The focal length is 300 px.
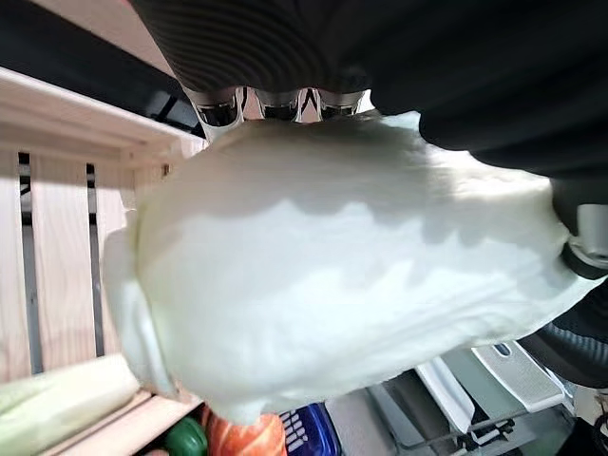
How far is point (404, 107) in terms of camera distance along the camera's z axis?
6.4cm

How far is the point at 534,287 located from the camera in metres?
0.097

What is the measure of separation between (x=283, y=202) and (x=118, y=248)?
0.046 metres

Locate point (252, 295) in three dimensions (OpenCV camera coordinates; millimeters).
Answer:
(-15, 13, 76)

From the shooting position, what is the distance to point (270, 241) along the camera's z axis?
7.7 cm

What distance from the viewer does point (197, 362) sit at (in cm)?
7.4

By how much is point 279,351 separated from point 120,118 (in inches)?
15.91

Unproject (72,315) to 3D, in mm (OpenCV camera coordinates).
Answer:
(-323, 95, 405)

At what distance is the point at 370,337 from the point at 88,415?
41.6 cm

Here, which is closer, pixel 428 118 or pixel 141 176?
pixel 428 118

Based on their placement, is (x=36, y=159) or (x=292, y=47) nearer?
(x=292, y=47)

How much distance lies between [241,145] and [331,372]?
69 millimetres

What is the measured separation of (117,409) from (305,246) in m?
0.427

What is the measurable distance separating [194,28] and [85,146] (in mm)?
449

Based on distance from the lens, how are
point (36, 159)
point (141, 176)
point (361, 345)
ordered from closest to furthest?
point (361, 345)
point (36, 159)
point (141, 176)

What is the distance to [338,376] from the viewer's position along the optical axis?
0.084 metres

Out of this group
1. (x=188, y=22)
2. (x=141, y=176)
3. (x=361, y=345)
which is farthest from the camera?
(x=141, y=176)

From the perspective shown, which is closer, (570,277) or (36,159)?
(570,277)

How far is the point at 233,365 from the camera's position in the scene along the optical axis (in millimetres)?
74

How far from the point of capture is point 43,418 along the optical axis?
0.316 m

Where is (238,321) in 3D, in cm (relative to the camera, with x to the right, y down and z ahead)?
(-1.8, 1.9, 7.5)

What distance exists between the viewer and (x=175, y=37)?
65 mm

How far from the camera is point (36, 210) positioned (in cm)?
36.4
